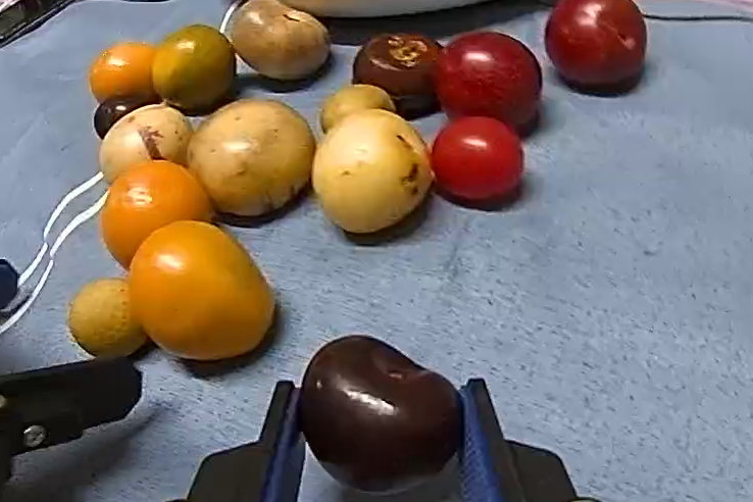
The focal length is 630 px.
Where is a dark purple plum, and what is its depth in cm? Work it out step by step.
Position in the image: (379, 410)
Edge pixels: (303, 377), (449, 463)
Size in pixels = sqrt((449 - 303)^2 + (463 - 377)^2) = 169 px
Physical size: about 3.0 cm
Distance from the camera = focal length * physical size / size in pixels = 630 * 3.0 / 169 = 11.2 cm
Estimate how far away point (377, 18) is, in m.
0.30
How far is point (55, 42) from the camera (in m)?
0.38
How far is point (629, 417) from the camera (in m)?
0.14
